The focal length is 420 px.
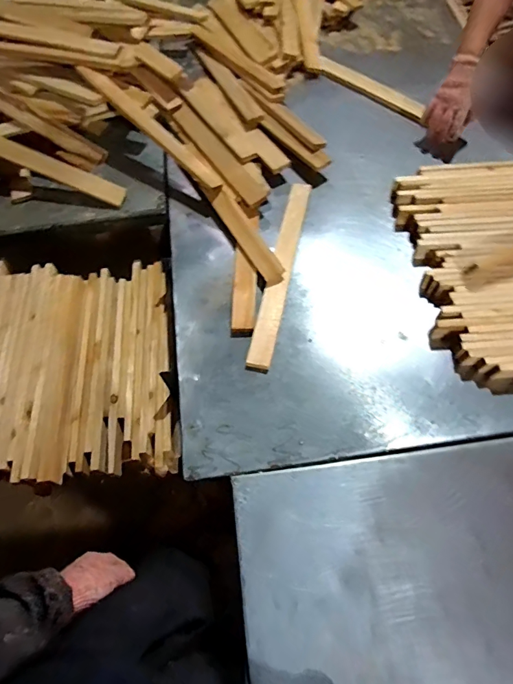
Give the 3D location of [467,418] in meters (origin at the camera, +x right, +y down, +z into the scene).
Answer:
(0.382, 0.139, 0.759)

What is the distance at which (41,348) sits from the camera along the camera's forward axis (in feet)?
3.054

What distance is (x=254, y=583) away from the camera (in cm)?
66.5

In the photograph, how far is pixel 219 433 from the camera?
2.534 ft

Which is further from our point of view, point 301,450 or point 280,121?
point 280,121

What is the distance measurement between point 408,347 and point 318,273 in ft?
0.844

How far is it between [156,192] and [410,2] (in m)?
1.164

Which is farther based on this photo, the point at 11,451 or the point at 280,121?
the point at 280,121

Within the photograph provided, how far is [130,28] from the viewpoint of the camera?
3.950 ft

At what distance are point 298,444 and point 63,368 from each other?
21.58 inches

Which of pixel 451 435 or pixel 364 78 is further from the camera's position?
pixel 364 78

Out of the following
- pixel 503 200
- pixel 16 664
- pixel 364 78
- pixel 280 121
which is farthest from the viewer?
pixel 364 78

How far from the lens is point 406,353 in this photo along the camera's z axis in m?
0.845

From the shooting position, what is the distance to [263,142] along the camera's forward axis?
1061 mm

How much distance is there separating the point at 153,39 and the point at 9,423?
50.86 inches

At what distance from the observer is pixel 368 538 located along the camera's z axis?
68.4cm

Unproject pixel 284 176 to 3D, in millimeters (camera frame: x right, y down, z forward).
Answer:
(69, -416, 1051)

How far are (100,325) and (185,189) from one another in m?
0.398

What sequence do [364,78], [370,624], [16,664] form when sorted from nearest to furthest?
1. [16,664]
2. [370,624]
3. [364,78]

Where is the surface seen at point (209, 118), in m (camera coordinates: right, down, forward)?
(-0.126, -0.600, 1.121)

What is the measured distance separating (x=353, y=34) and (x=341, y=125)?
1.529 feet

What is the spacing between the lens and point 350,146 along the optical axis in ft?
3.562

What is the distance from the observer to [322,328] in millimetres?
874
